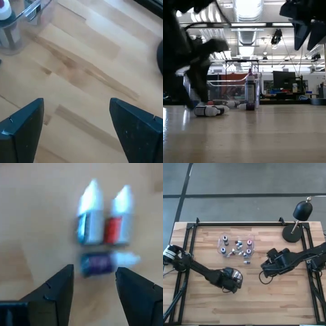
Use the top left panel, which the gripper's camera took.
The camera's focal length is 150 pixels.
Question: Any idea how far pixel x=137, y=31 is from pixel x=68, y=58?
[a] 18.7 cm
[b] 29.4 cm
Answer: [a]

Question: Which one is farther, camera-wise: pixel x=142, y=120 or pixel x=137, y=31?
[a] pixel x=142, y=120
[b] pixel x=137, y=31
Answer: [b]

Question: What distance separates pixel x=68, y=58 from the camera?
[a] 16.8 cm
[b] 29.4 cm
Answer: [b]

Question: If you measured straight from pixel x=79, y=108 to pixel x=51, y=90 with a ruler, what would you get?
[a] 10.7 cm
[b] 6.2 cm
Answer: [b]

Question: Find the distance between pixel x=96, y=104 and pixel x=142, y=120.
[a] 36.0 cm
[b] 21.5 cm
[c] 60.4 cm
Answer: [b]

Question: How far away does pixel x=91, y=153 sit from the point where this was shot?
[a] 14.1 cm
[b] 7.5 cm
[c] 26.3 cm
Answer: [c]

